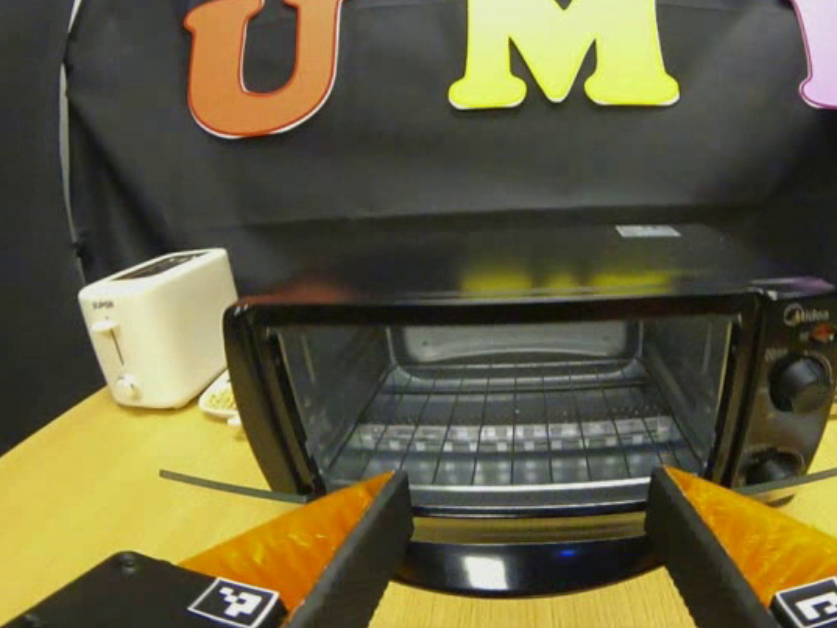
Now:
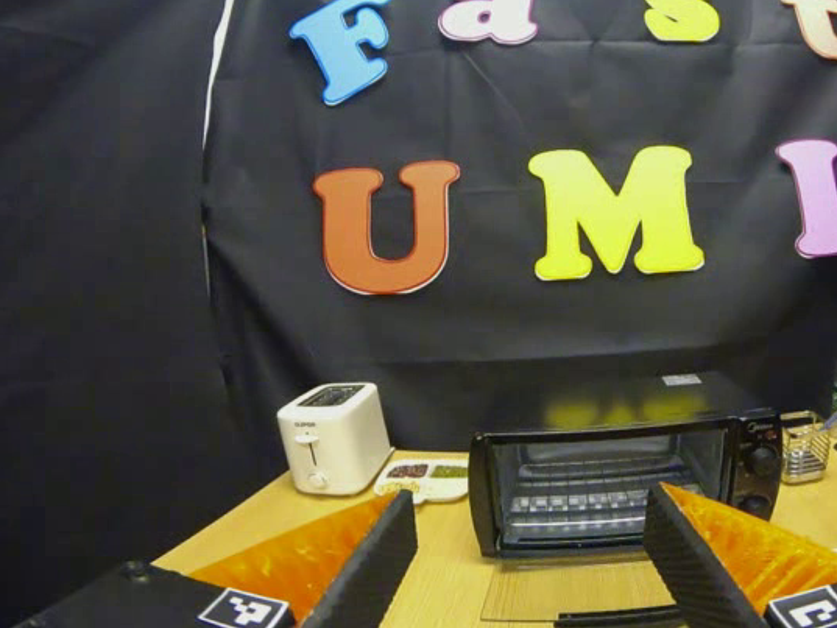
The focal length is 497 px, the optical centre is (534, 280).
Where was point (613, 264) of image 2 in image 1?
[555, 90]
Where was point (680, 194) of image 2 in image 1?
[649, 13]
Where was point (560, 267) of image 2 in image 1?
[483, 92]
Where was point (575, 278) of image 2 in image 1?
[504, 106]
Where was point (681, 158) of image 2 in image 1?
out of view
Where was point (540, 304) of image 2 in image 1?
[454, 143]
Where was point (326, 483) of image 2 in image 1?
[138, 391]
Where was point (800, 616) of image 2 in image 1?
on the gripper
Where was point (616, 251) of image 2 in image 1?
[560, 74]
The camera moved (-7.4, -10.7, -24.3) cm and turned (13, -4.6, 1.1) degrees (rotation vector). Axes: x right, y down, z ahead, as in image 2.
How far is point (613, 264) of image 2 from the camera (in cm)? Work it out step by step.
In image 1: (555, 90)
Lens distortion: too large to triangulate
Estimated depth ≈ 93.6 cm
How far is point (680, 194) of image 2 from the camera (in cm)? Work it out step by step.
In image 1: (649, 13)
Lens distortion: too large to triangulate
Estimated depth ≈ 95.0 cm
